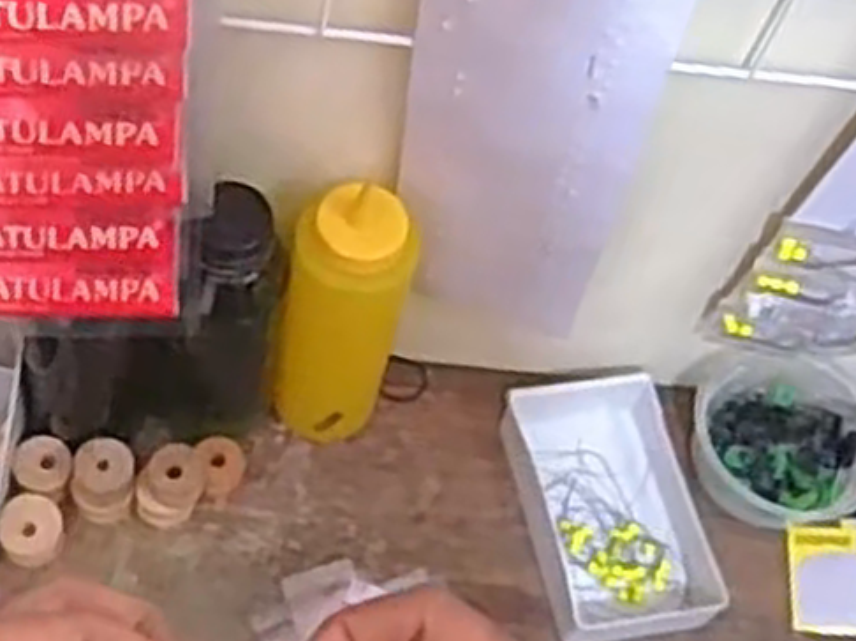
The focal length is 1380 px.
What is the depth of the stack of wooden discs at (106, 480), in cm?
74.0
